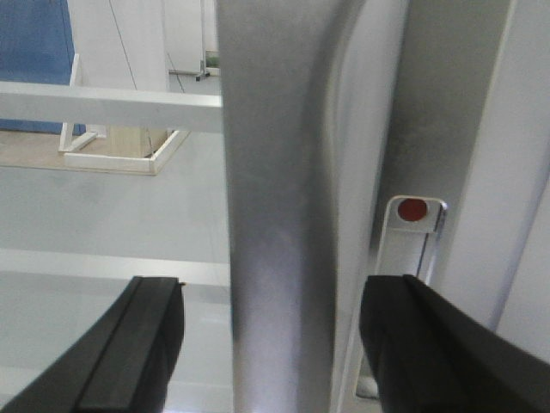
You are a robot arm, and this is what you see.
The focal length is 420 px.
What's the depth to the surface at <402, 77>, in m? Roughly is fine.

From where the picture was taken, the surface at <402, 77> is about 0.14 meters away.

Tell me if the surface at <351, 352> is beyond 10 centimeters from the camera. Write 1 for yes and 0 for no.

1

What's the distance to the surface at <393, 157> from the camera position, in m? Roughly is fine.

The z-distance from the camera to the surface at <393, 157> is 0.15 meters.

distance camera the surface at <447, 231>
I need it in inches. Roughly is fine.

The surface at <447, 231> is at a depth of 6 inches.

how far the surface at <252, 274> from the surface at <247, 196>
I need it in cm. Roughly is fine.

The distance from the surface at <252, 274> to the surface at <247, 196> is 2 centimeters.

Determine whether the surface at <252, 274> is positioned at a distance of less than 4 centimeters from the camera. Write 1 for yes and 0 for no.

0

